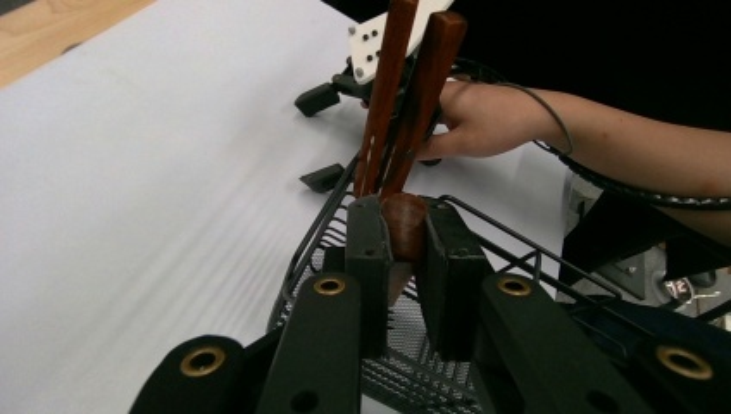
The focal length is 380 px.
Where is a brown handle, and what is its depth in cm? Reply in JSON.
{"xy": [440, 43], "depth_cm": 14.0}
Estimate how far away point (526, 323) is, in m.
0.062
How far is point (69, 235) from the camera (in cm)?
25.8
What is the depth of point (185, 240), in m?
0.283
